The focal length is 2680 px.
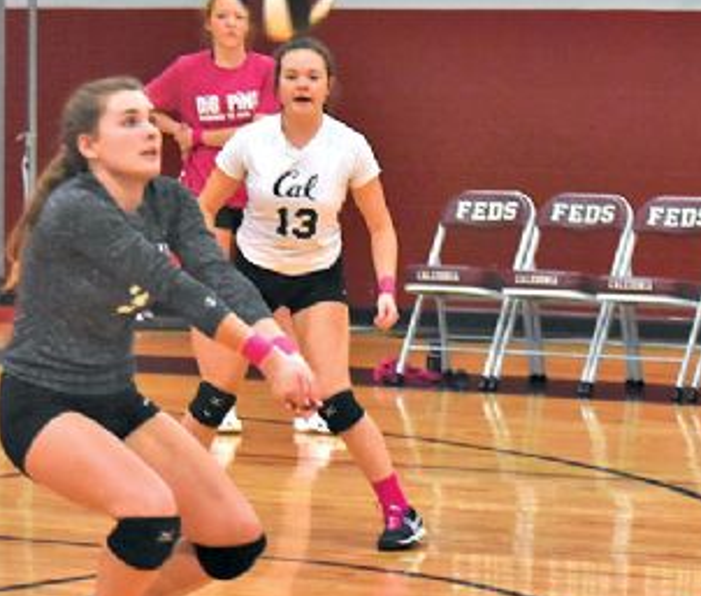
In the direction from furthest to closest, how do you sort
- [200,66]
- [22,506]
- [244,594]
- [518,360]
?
[518,360] > [200,66] > [22,506] > [244,594]

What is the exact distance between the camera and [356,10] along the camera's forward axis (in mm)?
17010

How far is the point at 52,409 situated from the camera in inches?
244

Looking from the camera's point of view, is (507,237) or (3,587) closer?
(3,587)

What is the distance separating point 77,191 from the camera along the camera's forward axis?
20.3ft

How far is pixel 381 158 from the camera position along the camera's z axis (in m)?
17.0

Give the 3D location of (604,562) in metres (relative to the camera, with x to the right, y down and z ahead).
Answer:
(0.83, 0.87, 8.78)

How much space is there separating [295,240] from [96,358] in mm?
3081

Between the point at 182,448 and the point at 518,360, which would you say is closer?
the point at 182,448

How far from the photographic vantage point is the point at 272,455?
1153 centimetres

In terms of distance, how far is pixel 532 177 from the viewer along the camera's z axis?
54.6 feet

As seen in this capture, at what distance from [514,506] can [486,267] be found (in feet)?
18.7

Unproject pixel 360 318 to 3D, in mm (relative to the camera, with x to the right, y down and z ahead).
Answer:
(68, 135, 17321)

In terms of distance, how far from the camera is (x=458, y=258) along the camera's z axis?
55.1 ft

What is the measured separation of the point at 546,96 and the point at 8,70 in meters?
3.86

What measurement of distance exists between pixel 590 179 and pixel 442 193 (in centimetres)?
98

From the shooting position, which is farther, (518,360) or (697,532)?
(518,360)

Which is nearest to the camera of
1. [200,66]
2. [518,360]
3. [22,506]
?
[22,506]

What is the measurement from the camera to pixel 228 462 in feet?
36.9

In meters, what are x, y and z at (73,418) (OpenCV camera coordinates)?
(-0.64, 0.28, 6.18)

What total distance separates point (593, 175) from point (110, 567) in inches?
416

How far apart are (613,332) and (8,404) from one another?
10.8 meters

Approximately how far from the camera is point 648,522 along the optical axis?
9.66 meters
